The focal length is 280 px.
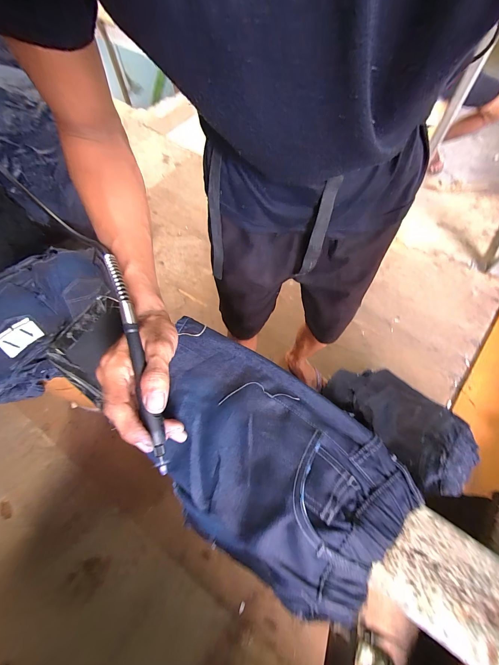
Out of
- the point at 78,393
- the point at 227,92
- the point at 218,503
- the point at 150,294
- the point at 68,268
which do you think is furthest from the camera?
the point at 78,393

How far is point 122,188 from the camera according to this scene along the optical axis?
359 mm

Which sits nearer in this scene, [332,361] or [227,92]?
[227,92]

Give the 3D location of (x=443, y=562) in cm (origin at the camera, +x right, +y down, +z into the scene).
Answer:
(18.9, 22.6, 25.3)

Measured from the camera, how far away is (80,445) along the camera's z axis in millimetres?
1256

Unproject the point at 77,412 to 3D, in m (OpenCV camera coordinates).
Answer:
(-0.787, 0.372, 1.274)

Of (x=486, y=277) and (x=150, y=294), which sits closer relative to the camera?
(x=150, y=294)

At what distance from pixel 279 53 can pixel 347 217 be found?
298 mm

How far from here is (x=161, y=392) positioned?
25.9 centimetres

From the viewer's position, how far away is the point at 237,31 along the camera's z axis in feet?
0.63

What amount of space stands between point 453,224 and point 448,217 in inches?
2.01

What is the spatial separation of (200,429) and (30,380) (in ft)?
2.04

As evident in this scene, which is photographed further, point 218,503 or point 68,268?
point 68,268

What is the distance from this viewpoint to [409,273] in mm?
1576

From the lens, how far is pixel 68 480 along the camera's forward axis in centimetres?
116.6

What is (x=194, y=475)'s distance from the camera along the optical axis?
0.29 meters

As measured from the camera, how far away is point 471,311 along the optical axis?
4.656 feet

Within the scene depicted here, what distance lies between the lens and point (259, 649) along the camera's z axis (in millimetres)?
851

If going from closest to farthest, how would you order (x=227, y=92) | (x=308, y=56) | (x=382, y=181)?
(x=308, y=56), (x=227, y=92), (x=382, y=181)

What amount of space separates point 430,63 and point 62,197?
1.77m

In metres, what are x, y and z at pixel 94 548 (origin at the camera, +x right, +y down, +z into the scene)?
(-0.572, 0.806, 0.997)

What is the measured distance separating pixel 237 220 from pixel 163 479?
114.4cm

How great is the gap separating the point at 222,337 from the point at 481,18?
308 millimetres
